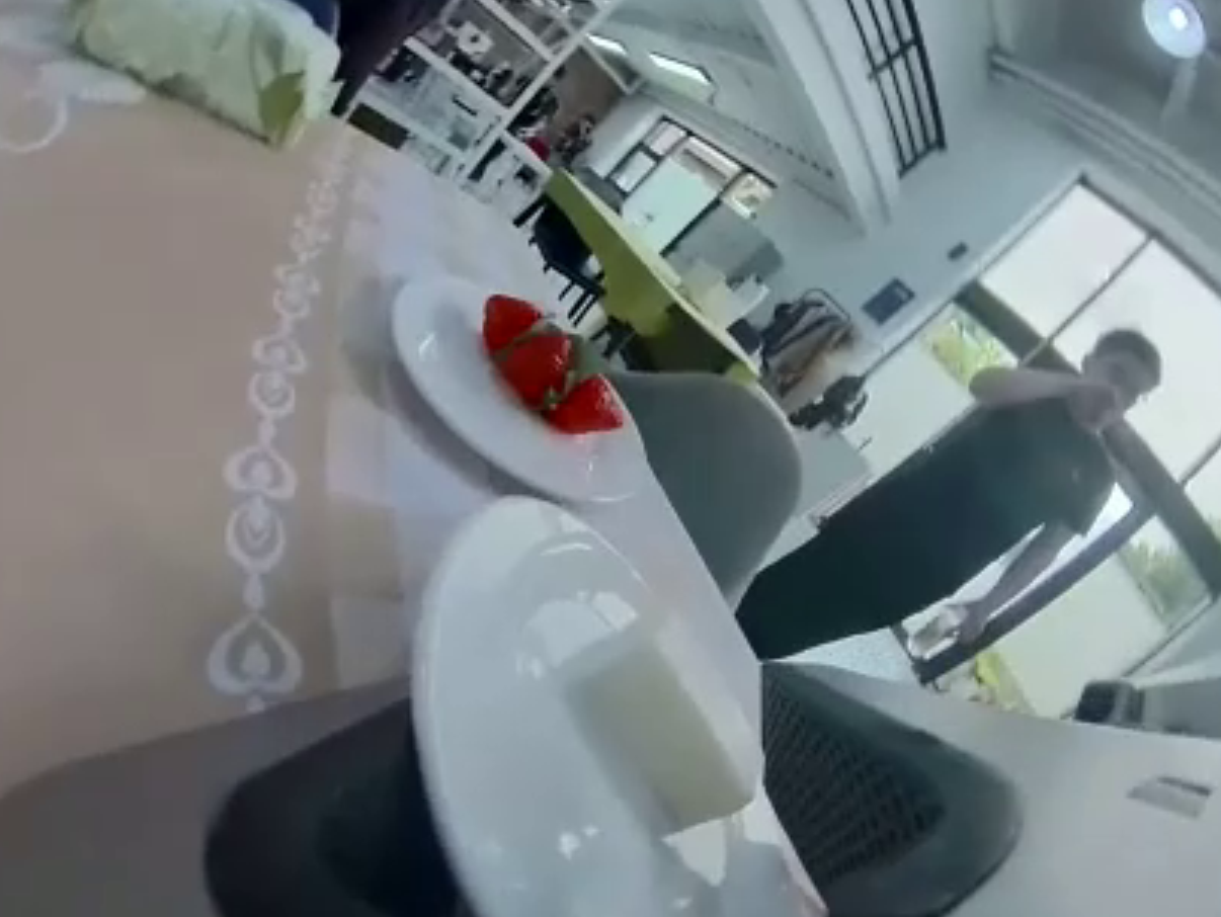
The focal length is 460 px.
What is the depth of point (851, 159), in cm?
338.7
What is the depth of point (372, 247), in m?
0.208
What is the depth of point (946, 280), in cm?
347.1
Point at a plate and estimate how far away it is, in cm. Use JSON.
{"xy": [435, 314], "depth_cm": 19.8}
